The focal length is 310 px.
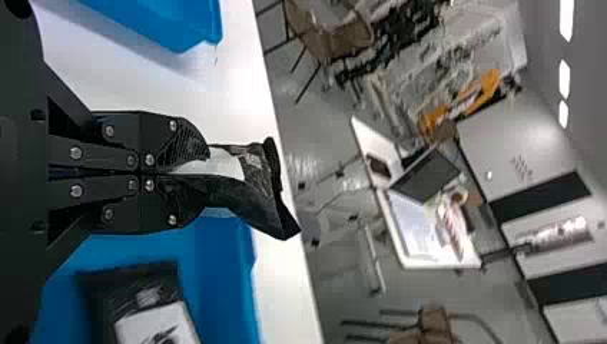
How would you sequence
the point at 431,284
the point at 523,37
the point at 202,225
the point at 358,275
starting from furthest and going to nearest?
the point at 523,37
the point at 431,284
the point at 358,275
the point at 202,225

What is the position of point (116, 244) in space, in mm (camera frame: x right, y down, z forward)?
(-190, 73, 305)

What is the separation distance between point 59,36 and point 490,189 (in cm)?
1002.0

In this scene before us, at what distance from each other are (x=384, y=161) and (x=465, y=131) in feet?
29.50

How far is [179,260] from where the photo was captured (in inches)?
13.64

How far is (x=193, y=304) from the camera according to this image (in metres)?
0.34

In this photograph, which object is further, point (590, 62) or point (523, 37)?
point (523, 37)

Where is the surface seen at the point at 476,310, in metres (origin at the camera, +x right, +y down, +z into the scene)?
(2.173, 1.812, 3.997)

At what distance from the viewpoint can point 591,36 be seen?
14.136 feet

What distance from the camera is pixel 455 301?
348.6cm

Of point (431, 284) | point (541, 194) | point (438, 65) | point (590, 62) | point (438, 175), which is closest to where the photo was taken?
point (438, 175)

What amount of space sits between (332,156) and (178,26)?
7.312ft

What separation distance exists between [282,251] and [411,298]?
2466 mm

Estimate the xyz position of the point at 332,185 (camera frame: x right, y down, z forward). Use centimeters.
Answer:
(18.7, 11.5, 238.7)

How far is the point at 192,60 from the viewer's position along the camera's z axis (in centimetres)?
51.9

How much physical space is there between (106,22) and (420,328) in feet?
5.35

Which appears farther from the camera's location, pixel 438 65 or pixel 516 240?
pixel 516 240

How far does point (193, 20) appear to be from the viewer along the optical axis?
0.51 m

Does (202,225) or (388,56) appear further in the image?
(388,56)

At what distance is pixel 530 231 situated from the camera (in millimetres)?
8187

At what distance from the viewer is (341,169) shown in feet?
4.33

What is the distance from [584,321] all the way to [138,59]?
10.09 m

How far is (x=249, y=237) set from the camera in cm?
34.7
